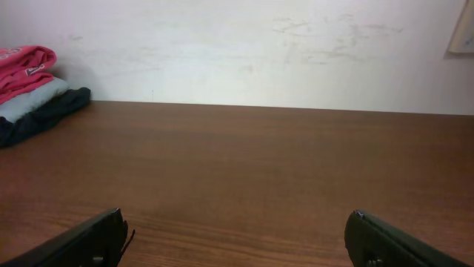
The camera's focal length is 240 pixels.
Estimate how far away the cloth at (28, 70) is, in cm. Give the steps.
Physical span ≈ 10.3 cm
Edges: (28, 46), (28, 91)
Span in pixels = 91 − 46 = 45 px
Distance = focal length × physical span / span in pixels = 240 × 10.3 / 45 = 54.9 cm
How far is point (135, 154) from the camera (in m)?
0.45
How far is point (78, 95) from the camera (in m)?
0.64
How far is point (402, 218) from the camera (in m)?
0.30
